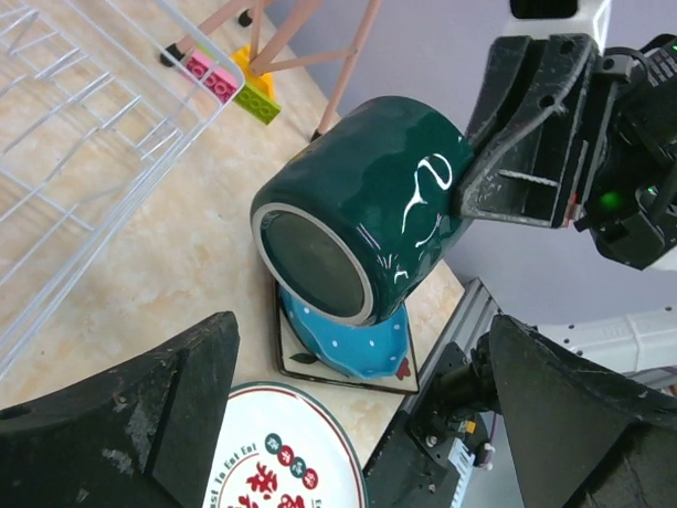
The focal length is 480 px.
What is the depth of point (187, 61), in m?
0.571
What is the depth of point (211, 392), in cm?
12.5
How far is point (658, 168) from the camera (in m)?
0.322
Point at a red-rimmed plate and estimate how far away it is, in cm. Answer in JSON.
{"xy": [285, 479], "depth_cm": 42.1}
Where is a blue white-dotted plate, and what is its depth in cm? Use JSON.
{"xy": [363, 352], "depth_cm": 54.1}
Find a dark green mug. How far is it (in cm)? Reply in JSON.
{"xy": [357, 229], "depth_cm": 18.8}
